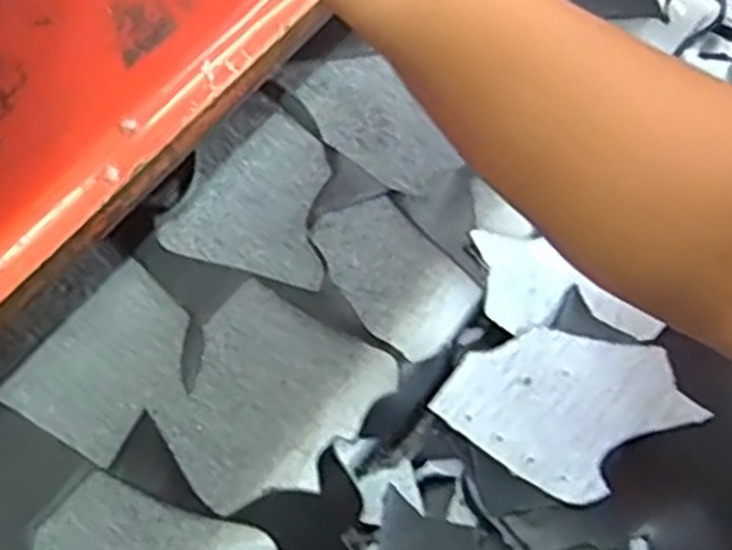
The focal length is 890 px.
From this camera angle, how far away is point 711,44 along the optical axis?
62.8 centimetres

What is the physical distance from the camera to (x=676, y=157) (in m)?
0.326

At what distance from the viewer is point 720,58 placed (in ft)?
2.043

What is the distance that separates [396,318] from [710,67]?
309 mm

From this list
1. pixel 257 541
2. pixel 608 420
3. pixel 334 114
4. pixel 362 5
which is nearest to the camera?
pixel 362 5

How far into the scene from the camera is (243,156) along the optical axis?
21.54 inches

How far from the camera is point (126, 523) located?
44.2cm

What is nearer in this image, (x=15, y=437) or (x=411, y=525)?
(x=411, y=525)

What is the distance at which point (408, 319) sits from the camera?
1.624ft

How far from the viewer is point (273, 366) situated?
1.582 ft

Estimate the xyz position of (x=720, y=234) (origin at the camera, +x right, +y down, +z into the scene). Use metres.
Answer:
(0.133, -0.015, 0.331)

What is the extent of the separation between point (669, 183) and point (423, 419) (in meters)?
0.226

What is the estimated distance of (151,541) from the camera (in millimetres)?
439

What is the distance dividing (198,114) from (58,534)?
0.745 feet

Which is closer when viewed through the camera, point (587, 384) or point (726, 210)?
point (726, 210)

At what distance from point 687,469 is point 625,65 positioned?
28.2 cm

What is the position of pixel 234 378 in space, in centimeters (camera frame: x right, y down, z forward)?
(-7.1, 5.6, 47.9)

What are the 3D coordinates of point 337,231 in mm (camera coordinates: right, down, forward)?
(-17, -25, 523)

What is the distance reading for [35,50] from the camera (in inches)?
15.19

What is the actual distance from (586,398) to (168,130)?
0.891 ft

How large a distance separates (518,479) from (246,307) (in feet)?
0.578

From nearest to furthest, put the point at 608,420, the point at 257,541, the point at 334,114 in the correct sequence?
the point at 257,541, the point at 608,420, the point at 334,114

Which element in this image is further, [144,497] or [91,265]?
[91,265]
